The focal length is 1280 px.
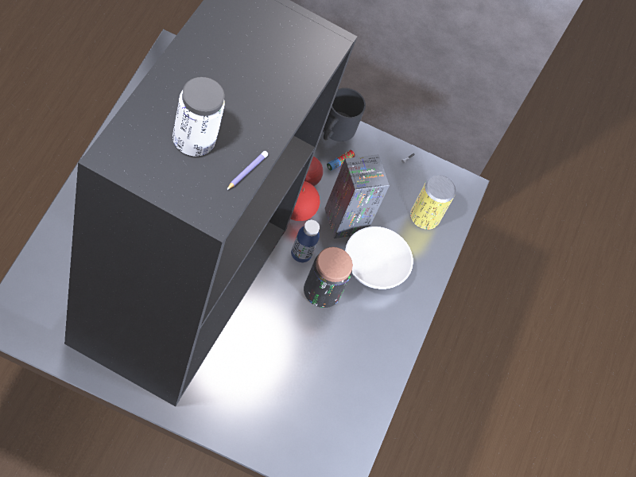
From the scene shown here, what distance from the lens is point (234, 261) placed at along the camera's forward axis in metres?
2.203

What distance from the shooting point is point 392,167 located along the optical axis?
9.091 ft

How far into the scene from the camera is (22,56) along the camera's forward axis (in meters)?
3.683

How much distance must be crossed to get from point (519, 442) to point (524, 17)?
1188 mm

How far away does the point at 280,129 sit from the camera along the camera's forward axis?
197.2 centimetres

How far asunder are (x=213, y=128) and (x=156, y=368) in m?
0.615

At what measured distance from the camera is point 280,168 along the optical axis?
2316 mm

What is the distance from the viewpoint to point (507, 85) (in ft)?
9.880

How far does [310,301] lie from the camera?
256.0cm

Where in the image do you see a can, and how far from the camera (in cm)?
(432,202), 261.5 cm

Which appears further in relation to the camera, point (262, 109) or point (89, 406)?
point (89, 406)

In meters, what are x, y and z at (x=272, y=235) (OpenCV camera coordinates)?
(-0.093, -0.006, 2.610)

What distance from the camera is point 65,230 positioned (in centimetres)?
253.8

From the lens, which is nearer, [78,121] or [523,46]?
[523,46]

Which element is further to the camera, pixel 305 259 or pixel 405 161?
pixel 405 161

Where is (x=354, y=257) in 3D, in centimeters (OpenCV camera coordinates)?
(7.6, 3.8, 263.1)

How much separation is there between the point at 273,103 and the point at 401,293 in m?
0.746

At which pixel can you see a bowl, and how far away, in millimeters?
[379, 257], 2649 millimeters

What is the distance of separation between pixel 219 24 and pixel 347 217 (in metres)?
0.651
